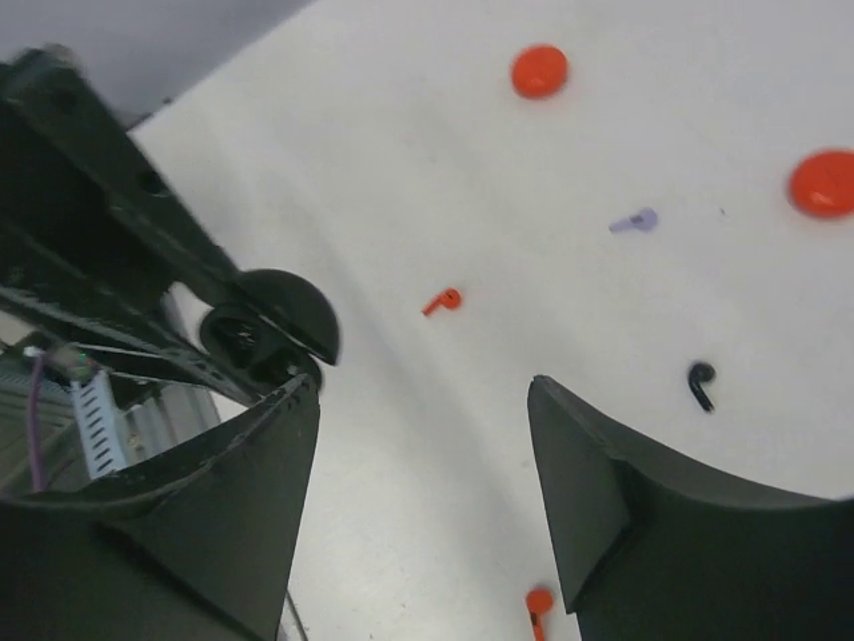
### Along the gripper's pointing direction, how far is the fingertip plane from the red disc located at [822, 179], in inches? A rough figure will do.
8

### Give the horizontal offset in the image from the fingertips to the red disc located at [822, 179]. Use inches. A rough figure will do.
right by 10

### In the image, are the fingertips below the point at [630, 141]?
yes

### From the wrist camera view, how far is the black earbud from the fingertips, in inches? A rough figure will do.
10

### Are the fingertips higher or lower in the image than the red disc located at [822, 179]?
lower

